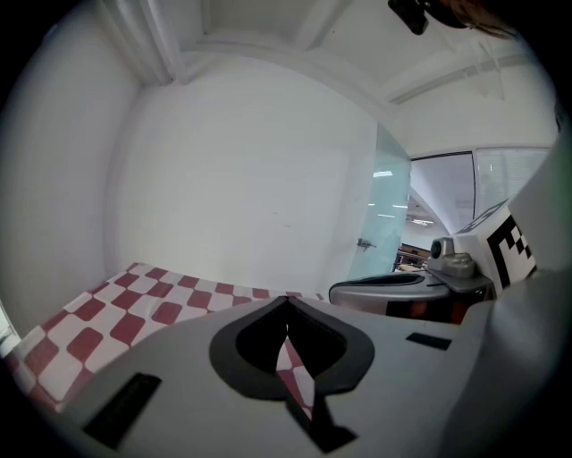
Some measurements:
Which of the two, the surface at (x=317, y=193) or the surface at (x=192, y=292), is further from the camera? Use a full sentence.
Between the surface at (x=317, y=193) and the surface at (x=192, y=292), the one lying at greater depth is the surface at (x=317, y=193).

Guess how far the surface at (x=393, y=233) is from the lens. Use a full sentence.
The surface at (x=393, y=233) sits 139.6 cm from the camera.

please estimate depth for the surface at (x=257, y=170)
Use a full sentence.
The distance from the camera to the surface at (x=257, y=170) is 95.4 cm.

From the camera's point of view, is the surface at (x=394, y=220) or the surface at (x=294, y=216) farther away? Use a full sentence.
Between the surface at (x=394, y=220) and the surface at (x=294, y=216), the one that lies farther from the camera is the surface at (x=394, y=220).

